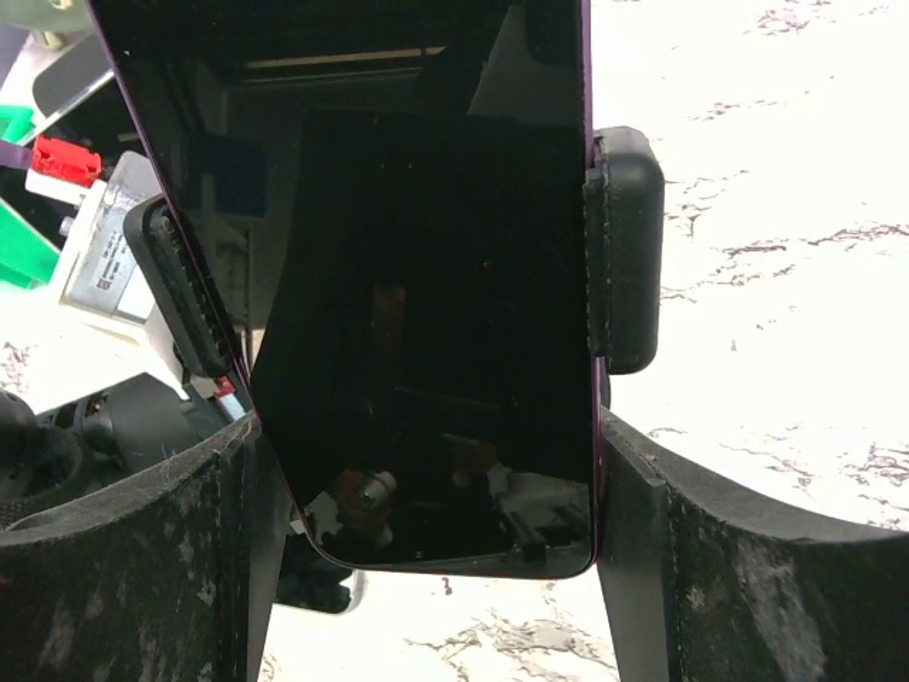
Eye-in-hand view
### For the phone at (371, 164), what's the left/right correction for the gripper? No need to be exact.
Looks like 8 mm left.

